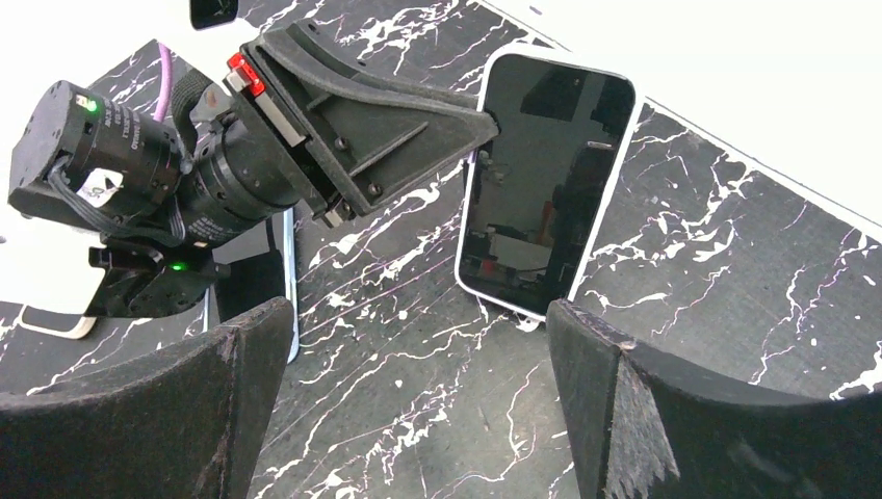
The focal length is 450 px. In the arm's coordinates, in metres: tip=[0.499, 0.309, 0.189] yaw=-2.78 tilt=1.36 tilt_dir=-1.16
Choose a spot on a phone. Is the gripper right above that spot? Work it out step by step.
Phone: pixel (562, 104)
Where the gripper would land: (485, 395)
Offset right in the image ~ 0.062 m
Offset up in the image ~ 0.109 m
Image right, in the arm's axes = (cos(yaw), sin(yaw)) = (cos(-2.78), sin(-2.78)) = (-0.935, -0.354)
Image up, in the arm's axes = (-sin(yaw), cos(yaw)) = (0.354, -0.935)
Move = offset right * image right + offset up * image up = 0.062 * (-0.935, -0.354) + 0.109 * (0.354, -0.935) = (-0.019, -0.124) m
Goal = tip + move = (0.499, 0.309) + (-0.019, -0.124) = (0.480, 0.185) m
Distance to move = sqrt((-0.019)**2 + (-0.124)**2) = 0.125 m
Lined up (within 0.02 m)? 0.125 >= 0.02, so no
